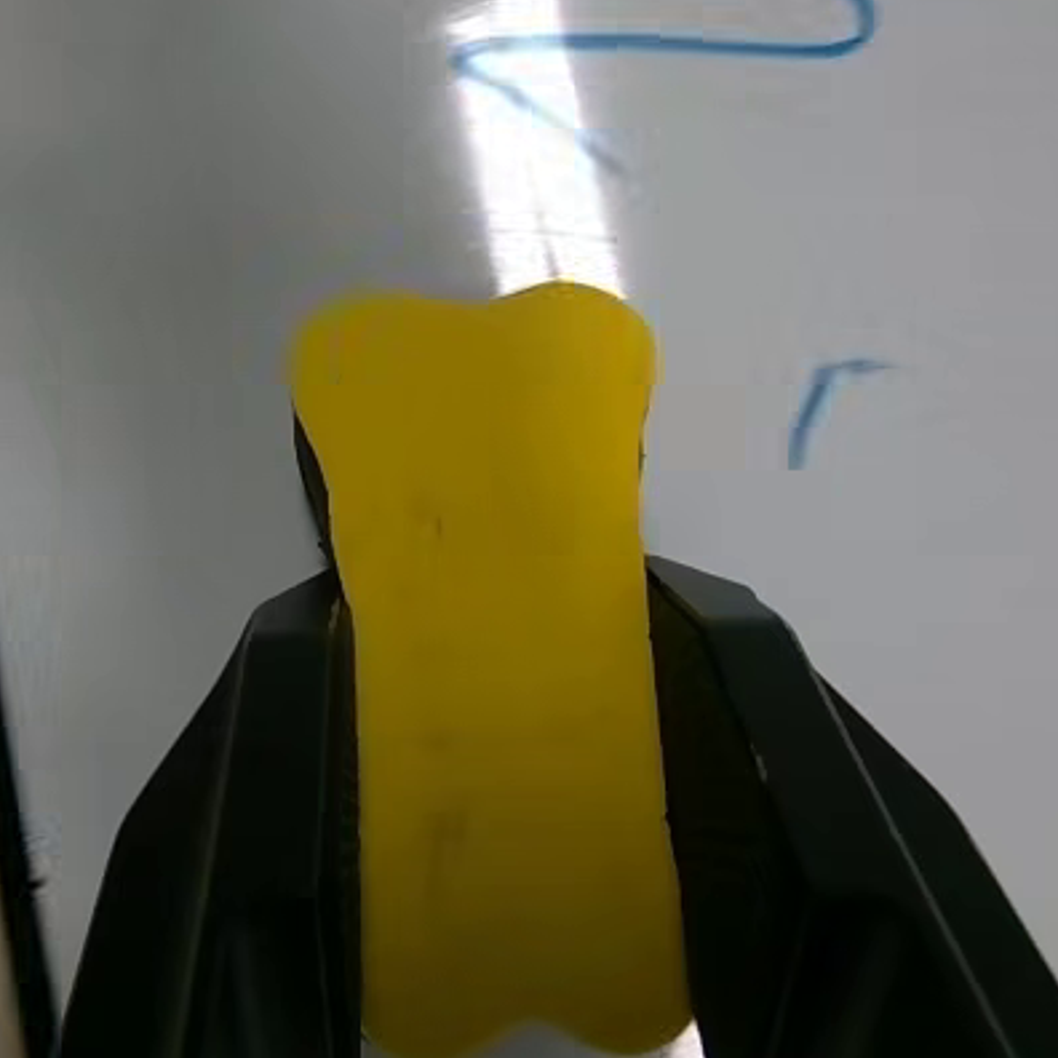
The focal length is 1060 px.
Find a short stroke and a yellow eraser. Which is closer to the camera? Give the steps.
Short stroke: pixel (818, 394), depth ≈ 12.4 cm
Yellow eraser: pixel (484, 671), depth ≈ 8.2 cm
Compare the depths: 8.2 < 12.4
Answer: yellow eraser
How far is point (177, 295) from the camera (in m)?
0.126
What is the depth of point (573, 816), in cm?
7.8
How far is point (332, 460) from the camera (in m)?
0.089
